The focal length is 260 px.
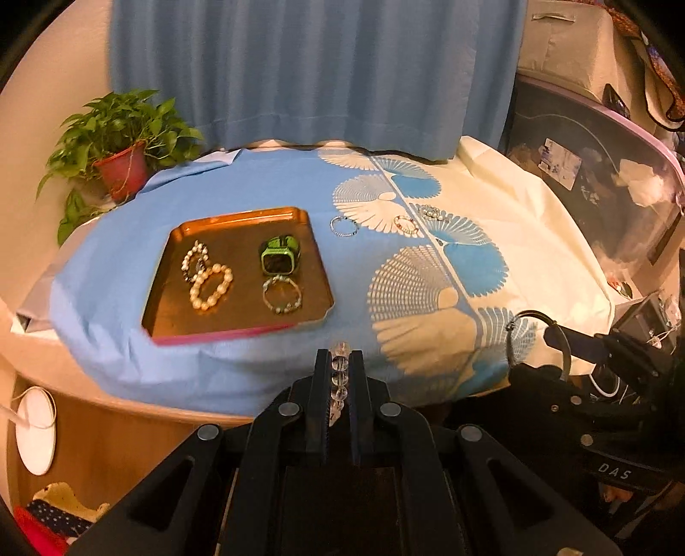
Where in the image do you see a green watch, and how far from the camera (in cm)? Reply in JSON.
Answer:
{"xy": [279, 257], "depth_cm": 33.7}

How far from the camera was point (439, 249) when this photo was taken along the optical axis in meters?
0.431

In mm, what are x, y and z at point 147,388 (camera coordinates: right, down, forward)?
(-256, 130, 263)

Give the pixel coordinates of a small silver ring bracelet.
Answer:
[343,226]

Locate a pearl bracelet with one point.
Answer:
[211, 285]

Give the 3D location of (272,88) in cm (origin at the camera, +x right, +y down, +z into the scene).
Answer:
(-19.3, -57.7, 57.3)

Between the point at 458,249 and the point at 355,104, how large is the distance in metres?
0.533

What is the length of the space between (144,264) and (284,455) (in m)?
0.419

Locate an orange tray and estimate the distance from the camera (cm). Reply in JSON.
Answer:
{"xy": [180, 308], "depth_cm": 30.2}

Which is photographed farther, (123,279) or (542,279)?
(542,279)

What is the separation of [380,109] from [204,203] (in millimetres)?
524

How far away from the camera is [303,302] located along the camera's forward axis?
12.96 inches

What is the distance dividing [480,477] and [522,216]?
2.515 feet

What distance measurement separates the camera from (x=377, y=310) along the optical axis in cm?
32.7

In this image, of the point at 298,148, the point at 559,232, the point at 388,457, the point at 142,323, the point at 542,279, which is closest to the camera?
the point at 388,457

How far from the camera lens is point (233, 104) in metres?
0.538

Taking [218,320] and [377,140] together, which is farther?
[377,140]

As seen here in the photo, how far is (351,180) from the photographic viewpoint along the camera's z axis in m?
0.585

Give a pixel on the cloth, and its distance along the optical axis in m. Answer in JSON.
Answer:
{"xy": [535, 240], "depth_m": 0.518}

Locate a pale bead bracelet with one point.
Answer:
(281, 294)

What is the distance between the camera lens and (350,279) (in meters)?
0.363

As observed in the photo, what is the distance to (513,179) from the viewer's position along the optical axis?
61.8cm

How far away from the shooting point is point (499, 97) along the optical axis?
1.802 feet
